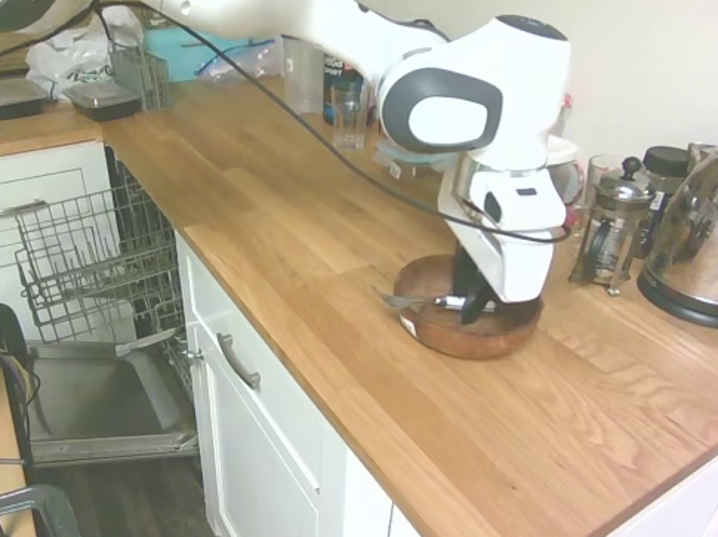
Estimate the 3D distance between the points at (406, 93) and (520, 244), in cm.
17.9
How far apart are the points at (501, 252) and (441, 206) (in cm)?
14.9
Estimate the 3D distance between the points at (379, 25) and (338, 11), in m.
0.05
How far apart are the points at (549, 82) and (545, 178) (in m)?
0.10
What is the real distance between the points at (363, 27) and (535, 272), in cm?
30.3
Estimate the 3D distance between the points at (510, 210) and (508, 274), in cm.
6.4
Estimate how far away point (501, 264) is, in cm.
57.5
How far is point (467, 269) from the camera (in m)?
0.69
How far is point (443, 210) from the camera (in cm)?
71.2
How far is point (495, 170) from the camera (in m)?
0.56
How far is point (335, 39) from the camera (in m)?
0.60
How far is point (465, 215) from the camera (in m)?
0.65
